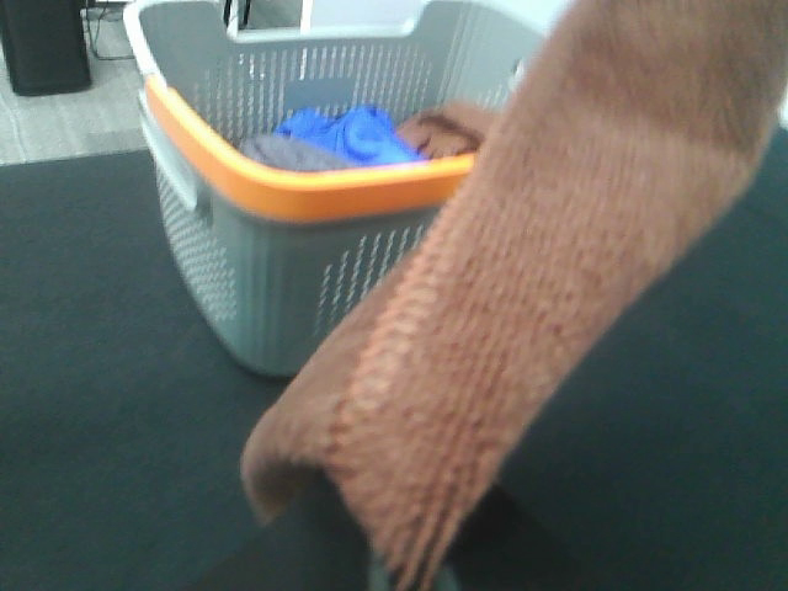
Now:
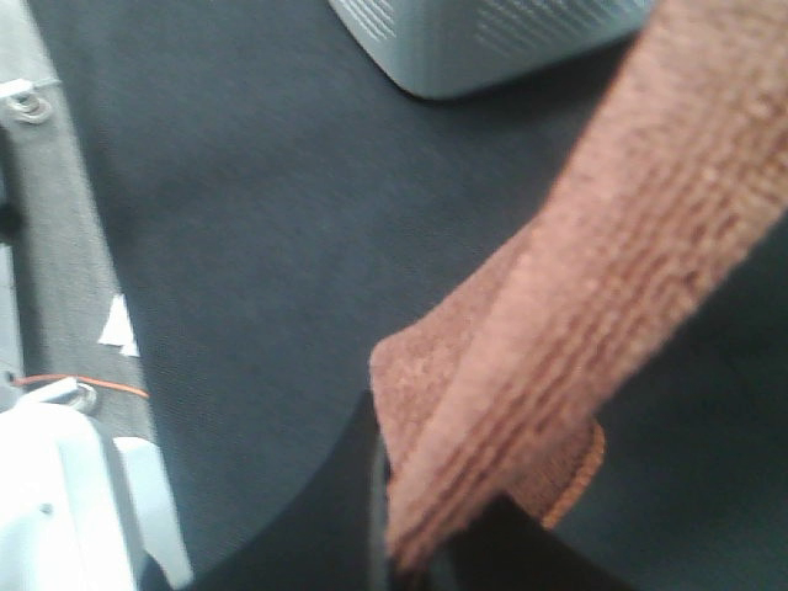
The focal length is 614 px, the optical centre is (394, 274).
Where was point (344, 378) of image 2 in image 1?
out of view
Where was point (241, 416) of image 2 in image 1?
out of view
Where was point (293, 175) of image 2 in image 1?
[76, 404]
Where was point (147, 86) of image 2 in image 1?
out of view
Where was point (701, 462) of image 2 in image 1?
out of view
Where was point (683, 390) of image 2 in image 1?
out of view
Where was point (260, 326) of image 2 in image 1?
out of view
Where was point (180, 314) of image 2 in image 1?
out of view
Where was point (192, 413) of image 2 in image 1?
out of view
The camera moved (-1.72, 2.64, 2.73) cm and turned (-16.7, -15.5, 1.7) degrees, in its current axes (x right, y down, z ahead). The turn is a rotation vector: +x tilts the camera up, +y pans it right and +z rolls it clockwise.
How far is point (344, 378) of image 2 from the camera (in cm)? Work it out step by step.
Same point in image 1: out of view, so can't triangulate
Depth by eye ≈ 32.0 cm
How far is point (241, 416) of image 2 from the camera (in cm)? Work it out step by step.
Same point in image 1: out of view, so can't triangulate
Depth by eye ≈ 31.3 cm
